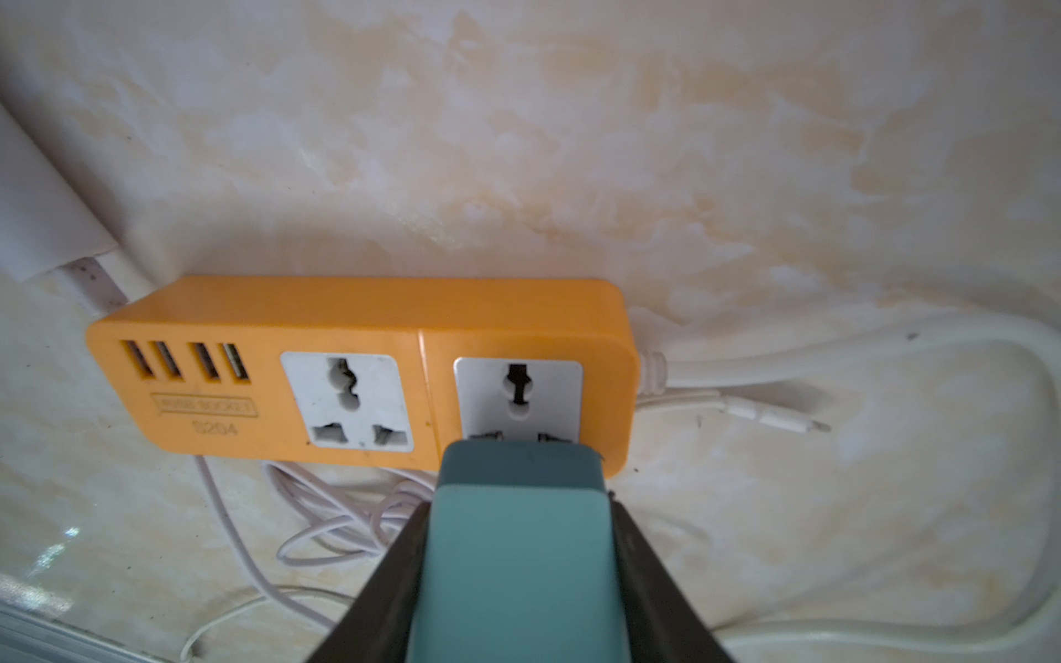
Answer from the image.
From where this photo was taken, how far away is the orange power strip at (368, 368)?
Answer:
Approx. 9.8 cm
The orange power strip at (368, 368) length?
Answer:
Approx. 15.3 cm
